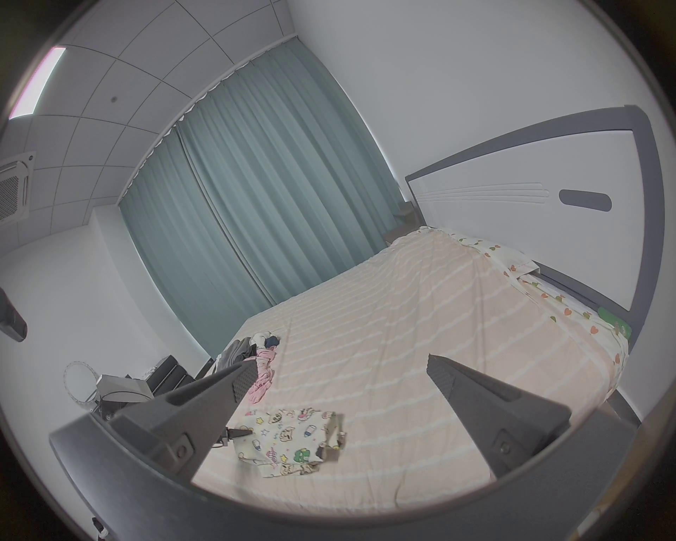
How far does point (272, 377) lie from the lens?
2.404ft

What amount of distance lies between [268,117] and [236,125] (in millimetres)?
354

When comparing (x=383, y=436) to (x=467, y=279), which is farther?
(x=467, y=279)

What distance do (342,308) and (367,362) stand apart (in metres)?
0.450

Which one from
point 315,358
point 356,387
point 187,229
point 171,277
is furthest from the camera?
point 171,277

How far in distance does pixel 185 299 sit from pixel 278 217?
177.4 centimetres

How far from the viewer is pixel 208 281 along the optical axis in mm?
1915

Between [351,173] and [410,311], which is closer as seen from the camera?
[410,311]

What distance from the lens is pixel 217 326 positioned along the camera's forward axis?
2.107 m

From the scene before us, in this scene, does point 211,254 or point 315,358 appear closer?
point 315,358

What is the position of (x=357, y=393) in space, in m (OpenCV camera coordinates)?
(0.059, 0.361, 0.473)

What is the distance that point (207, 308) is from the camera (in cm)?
203.6

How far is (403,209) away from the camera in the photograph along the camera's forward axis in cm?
161.5

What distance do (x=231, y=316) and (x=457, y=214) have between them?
246.2 cm

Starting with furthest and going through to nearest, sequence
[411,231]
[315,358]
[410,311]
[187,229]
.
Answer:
[187,229], [411,231], [315,358], [410,311]

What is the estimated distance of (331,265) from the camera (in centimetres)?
183.1

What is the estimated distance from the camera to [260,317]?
1610 mm

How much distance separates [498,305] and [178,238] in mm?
2769

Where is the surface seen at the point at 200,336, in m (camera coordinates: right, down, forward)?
(-2.023, 0.968, 2.199)

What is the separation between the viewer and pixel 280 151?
1490 millimetres

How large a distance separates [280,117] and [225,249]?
4.810 feet

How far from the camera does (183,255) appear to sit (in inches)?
71.43

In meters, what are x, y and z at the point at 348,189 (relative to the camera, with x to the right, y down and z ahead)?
(0.097, -0.765, 1.634)
